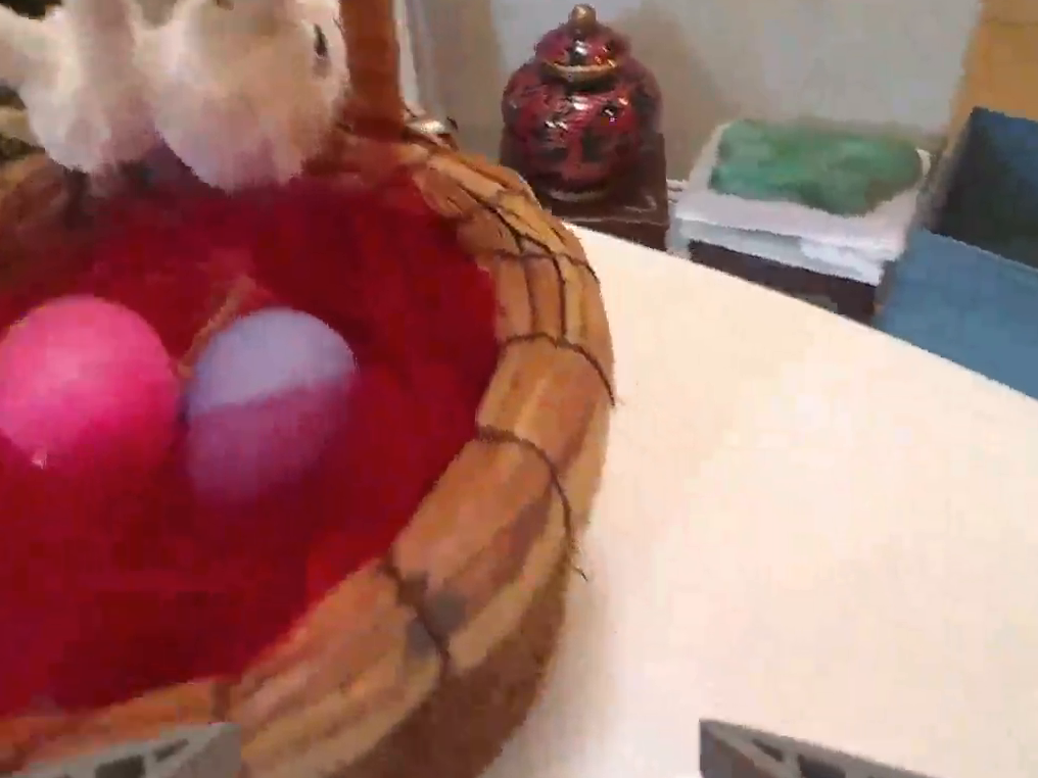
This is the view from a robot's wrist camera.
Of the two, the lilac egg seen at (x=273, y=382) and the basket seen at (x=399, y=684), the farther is the lilac egg.
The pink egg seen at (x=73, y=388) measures 0.04 metres across.
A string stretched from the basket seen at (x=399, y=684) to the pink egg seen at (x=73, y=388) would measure 0.09 metres.
